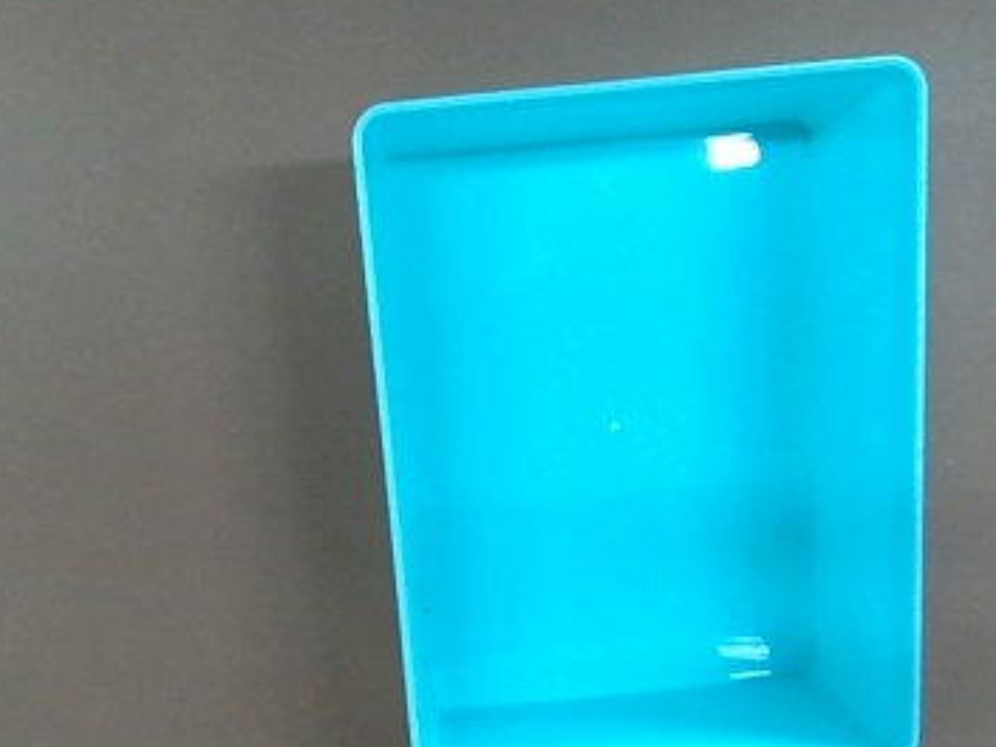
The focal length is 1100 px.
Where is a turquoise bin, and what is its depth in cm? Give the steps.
Location: (646, 290)
Edges: (386, 460), (921, 408)
Span in the image = sqrt((921 - 386)^2 + (460 - 408)^2) = 538 px
True span ≈ 25.9 cm
Depth = focal length * true span / span in the image = 1100 * 25.9 / 538 = 53.0 cm
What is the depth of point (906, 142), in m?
0.46
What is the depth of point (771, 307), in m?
0.57
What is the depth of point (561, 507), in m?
0.59
